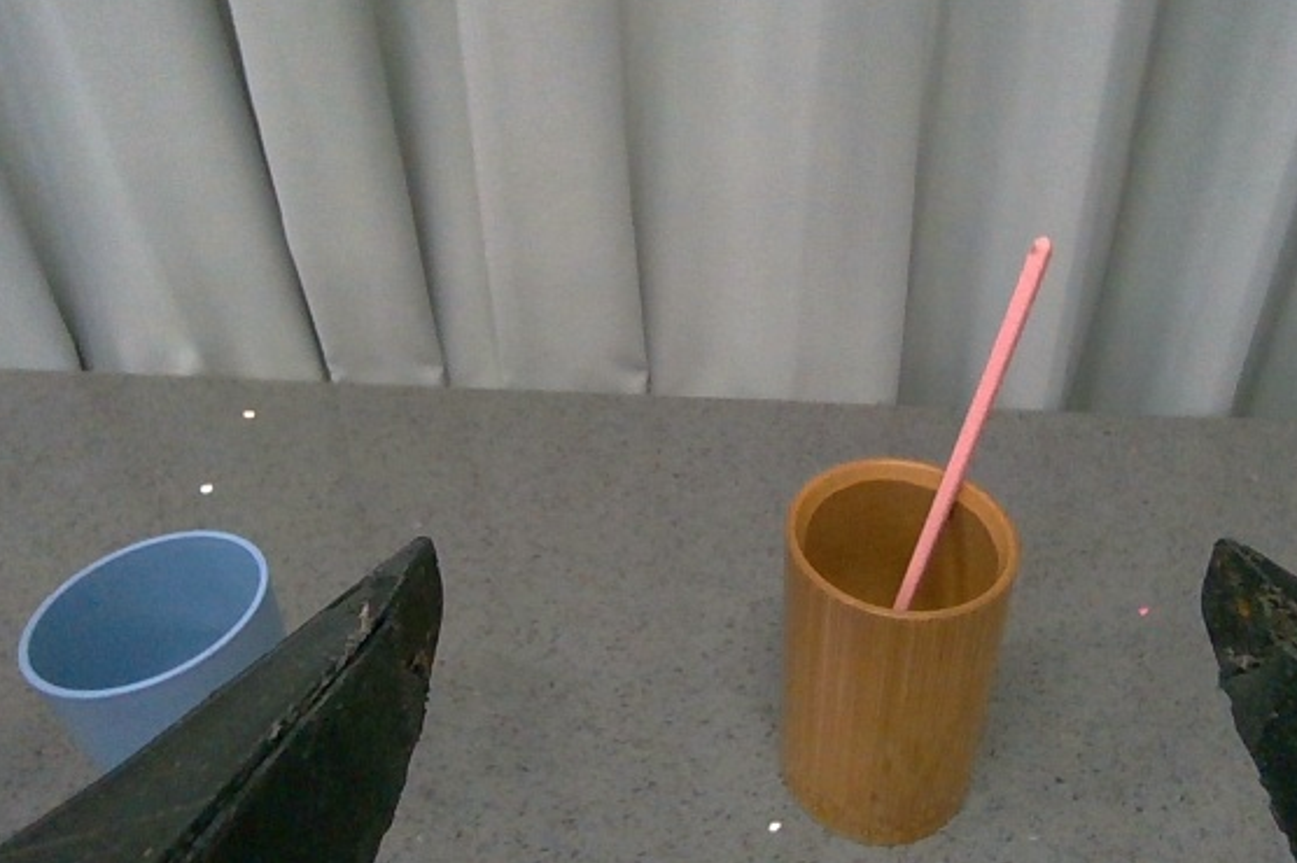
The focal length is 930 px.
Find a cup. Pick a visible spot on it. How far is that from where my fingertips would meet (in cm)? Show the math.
Where the fingertips would meet: pixel (801, 562), depth ≈ 10.0 cm
Cup: pixel (885, 686), depth ≈ 31.3 cm
Forward = object depth - fingertip depth = 31.3 - 10.0 = 21.3 cm
Right of the fingertips ≈ 4.5 cm
Down from the fingertips ≈ 9.0 cm
Distance = sqrt(forward^2 + right^2 + down^2) = sqrt(21.3^2 + 4.5^2 + 9.0^2) = 23.6 cm
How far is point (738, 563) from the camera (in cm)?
49.5
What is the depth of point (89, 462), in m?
0.571
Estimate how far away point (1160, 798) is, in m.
0.378
